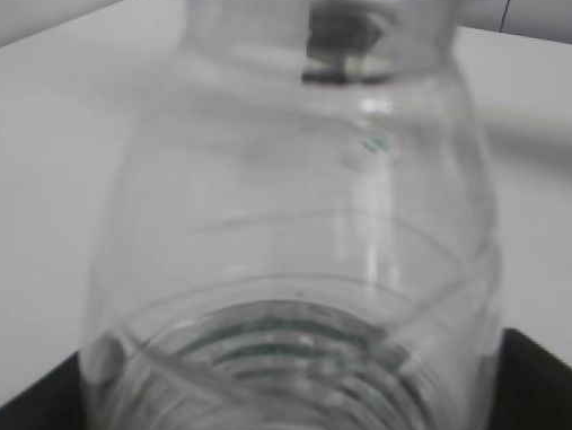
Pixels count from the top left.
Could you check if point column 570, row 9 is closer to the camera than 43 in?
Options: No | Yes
Yes

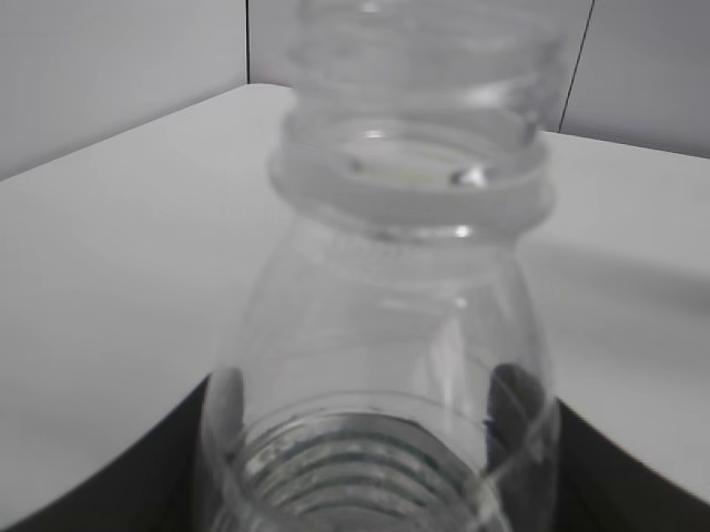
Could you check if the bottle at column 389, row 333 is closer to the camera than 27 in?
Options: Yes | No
Yes

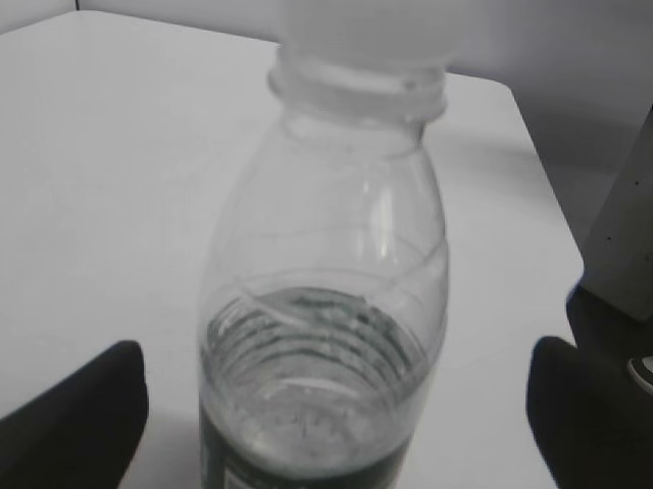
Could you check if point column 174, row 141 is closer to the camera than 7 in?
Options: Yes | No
No

